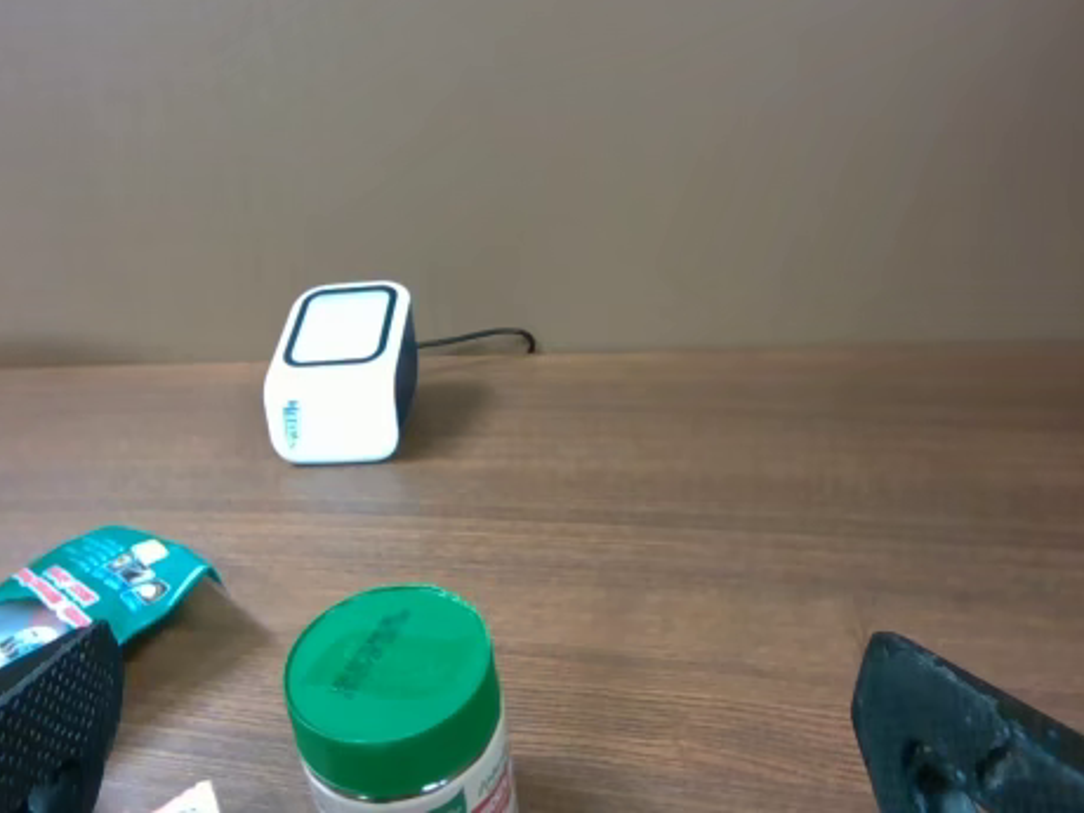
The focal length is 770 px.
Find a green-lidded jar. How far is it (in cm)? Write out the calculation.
Pixel: (392, 682)
Endpoints: (293, 719), (501, 693)
Apparent size = √((501 - 293)² + (719 - 693)²) = 210 px
Real size ≈ 6.1 cm
Distance from the camera = focal length · real size / apparent size = 770 · 6.1 / 210 = 22.4 cm
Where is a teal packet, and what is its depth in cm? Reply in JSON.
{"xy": [114, 578], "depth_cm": 37.0}
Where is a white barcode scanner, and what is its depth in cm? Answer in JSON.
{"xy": [340, 380], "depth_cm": 49.7}
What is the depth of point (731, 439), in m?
0.488
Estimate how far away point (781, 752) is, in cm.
28.4
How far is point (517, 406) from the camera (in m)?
0.563
